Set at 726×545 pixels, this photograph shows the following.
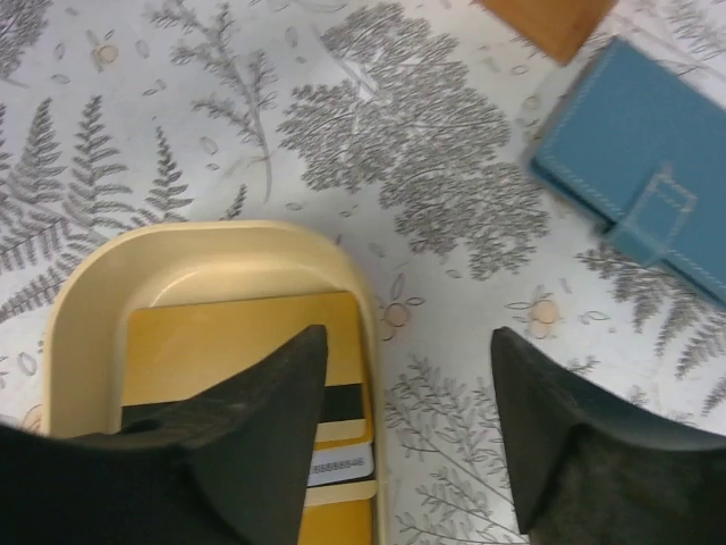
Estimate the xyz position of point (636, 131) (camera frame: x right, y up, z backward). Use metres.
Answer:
(0.105, 0.055, -0.179)

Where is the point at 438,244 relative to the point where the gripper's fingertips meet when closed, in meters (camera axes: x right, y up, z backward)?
(0.017, 0.031, -0.052)

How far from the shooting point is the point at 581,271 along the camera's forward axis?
0.197 metres

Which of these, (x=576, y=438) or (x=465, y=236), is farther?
(x=465, y=236)

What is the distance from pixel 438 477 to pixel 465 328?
0.059 meters

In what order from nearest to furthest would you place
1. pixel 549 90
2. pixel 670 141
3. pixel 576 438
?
pixel 576 438 → pixel 670 141 → pixel 549 90

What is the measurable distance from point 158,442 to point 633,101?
0.197 meters

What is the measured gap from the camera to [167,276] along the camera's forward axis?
193mm

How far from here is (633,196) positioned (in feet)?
0.574

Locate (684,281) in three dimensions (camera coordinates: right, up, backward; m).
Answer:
(0.127, -0.003, -0.181)

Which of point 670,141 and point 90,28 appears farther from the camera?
point 90,28

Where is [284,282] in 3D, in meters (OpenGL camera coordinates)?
(-0.030, -0.004, -0.197)

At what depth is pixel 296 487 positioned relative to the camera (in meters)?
0.114

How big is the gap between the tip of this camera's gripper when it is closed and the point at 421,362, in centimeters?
4.9

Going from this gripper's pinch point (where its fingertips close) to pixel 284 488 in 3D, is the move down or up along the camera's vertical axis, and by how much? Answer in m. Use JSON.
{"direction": "down", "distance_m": 0.025}

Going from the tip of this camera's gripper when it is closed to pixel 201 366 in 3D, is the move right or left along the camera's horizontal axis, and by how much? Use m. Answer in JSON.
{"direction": "left", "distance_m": 0.072}

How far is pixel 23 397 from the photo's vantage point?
0.645 ft

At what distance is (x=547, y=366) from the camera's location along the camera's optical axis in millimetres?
104

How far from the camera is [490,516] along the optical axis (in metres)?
0.185

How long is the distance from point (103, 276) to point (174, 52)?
0.104m

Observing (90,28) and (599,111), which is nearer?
(599,111)

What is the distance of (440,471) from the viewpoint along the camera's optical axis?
0.188 m

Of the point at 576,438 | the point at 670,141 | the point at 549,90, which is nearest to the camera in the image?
the point at 576,438

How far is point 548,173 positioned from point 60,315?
0.171 meters

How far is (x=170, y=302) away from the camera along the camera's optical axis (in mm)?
195

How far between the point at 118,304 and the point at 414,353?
11.1 cm

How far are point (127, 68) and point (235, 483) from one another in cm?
19.7
